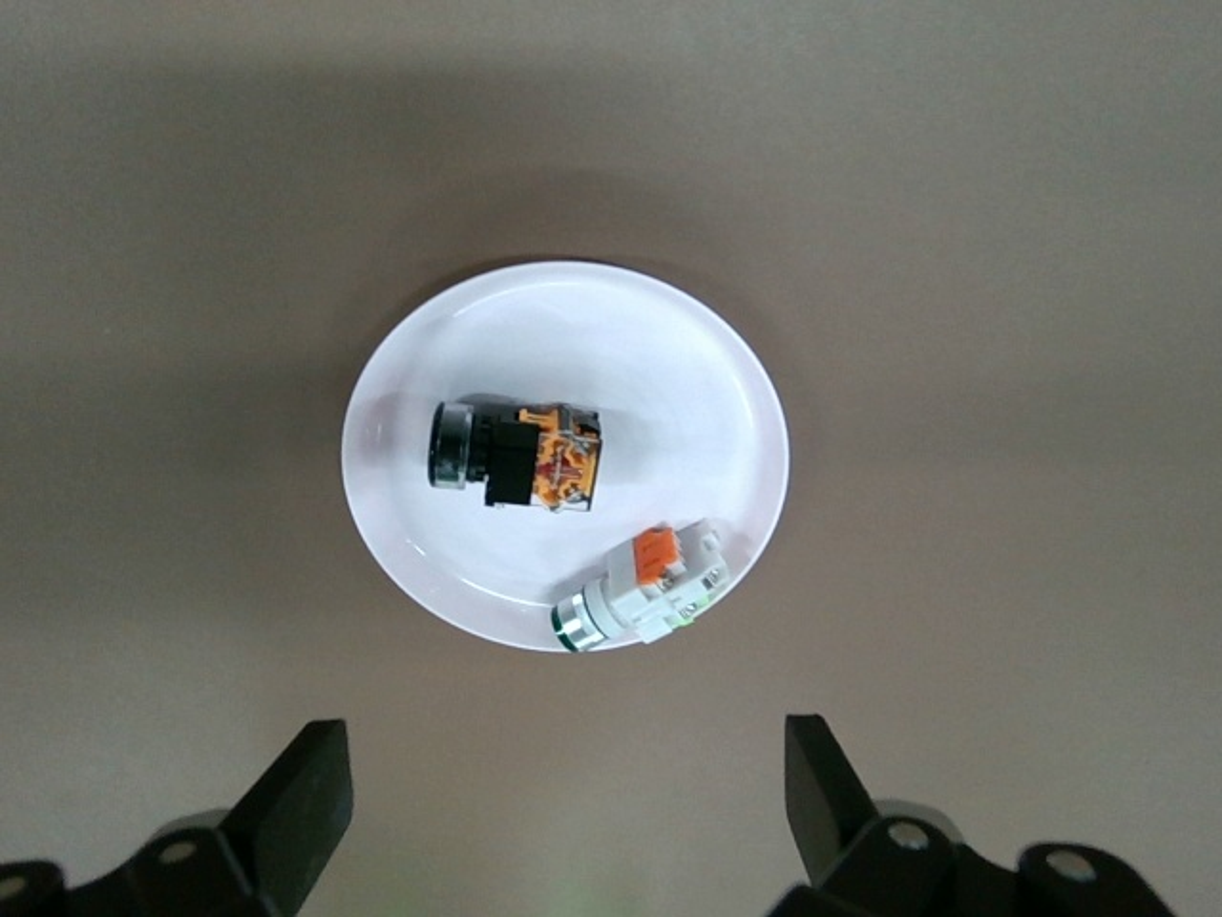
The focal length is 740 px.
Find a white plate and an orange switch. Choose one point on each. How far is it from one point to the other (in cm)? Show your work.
White plate: at (715, 402), depth ≈ 31.1 cm
Orange switch: at (514, 455), depth ≈ 28.9 cm
Gap in the image plane ≈ 8.4 cm
Depth gap = 31.1 - 28.9 = 2.2 cm
Straight-line distance = √(gap in the image plane² + depth gap²) = √(8.4² + 2.2²) = 8.7 cm
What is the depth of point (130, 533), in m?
0.334
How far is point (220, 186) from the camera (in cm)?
26.6
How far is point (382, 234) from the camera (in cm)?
27.7
